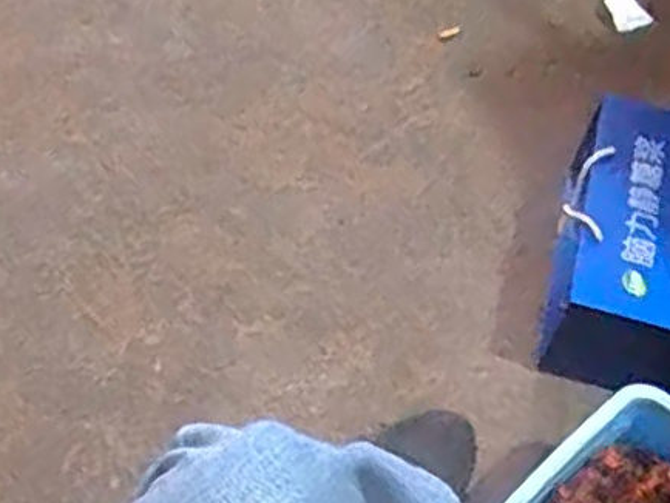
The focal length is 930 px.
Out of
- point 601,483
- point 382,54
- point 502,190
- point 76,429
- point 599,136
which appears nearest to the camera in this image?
point 601,483

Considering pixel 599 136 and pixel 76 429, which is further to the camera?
pixel 599 136

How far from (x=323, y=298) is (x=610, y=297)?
0.31m

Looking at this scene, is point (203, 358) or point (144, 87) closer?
point (203, 358)

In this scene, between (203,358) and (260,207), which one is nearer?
(203,358)

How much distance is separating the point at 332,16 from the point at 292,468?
1.00m

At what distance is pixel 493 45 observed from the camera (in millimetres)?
1325

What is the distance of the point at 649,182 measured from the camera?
1.00m

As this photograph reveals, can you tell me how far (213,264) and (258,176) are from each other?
143 mm

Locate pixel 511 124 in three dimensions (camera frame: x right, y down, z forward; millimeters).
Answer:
(232, -167, 1226)

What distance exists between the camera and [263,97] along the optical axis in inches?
48.66

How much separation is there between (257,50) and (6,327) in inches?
20.62

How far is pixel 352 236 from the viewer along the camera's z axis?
3.617 feet

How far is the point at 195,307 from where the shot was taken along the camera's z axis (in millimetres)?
1032

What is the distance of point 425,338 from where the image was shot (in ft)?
3.35

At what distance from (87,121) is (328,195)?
324mm

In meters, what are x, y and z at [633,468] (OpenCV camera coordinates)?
(0.268, 0.195, 0.828)

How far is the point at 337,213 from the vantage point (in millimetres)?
1116

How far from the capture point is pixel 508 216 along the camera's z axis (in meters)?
1.14

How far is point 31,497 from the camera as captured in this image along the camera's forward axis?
88.7 cm

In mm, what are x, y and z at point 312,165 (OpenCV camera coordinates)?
(-28, -107, 1169)

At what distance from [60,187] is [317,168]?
31.2cm

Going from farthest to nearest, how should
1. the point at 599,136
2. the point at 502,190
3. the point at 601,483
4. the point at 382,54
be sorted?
the point at 382,54
the point at 502,190
the point at 599,136
the point at 601,483
